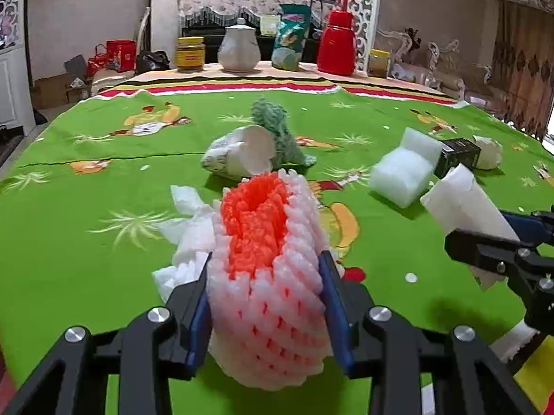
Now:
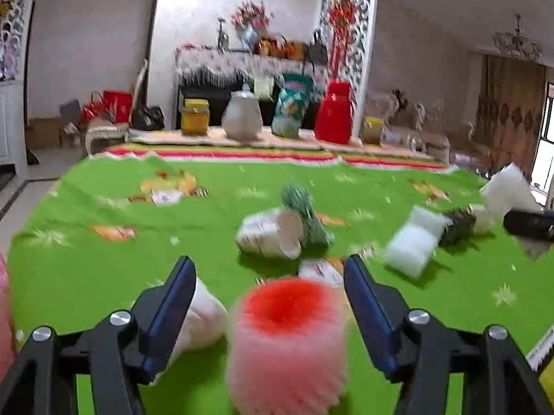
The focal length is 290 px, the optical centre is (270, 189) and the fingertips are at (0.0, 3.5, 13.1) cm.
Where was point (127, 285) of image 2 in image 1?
[89, 215]
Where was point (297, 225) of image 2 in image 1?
[268, 143]
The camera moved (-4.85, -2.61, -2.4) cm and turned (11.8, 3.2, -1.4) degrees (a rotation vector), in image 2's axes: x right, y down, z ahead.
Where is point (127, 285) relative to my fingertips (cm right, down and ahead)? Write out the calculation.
In image 1: (89, 215)
Lens distortion: too large to triangulate
Estimated depth: about 23.8 cm
Right of the camera: about -13.5 cm
Down from the camera: about 9.0 cm
From the fingertips = (right, down, depth) - fingertips = (-13.5, 9.0, 23.8) - (0.0, 3.5, 13.1) = (-13.5, 5.5, 10.7) cm
Between the fingers? no
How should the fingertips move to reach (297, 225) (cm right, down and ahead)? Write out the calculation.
In image 1: (268, 143)
Lens distortion: small
Without the rotation = (268, 143) rotated by (-11.8, -3.2, 1.4) degrees = (252, 203)
Parallax in x = 252 - 297 = -45 px
Pixels from centre = 252 - 270 = -18 px
Depth = (focal length * move right - pixels from centre * move ahead) / parallax = (290 * (-4.85) - (-18) * (-2.4)) / (-45) = (-1406.5 - 43.2) / (-45) = -1449.7 / (-45) = 32.2 cm
Right of the camera = (x - centre x) * depth / focal length = (297 - 270) * 32.2 / 290 = 3.0 cm
Down from the camera = (y - centre y) * depth / focal length = (225 - 189) * 32.2 / 290 = 4.0 cm
From the fingertips = (right, down, depth) - fingertips = (3.0, 4.0, 32.2) - (0.0, 3.5, 13.1) = (3.0, 0.5, 19.1) cm
Between the fingers? no
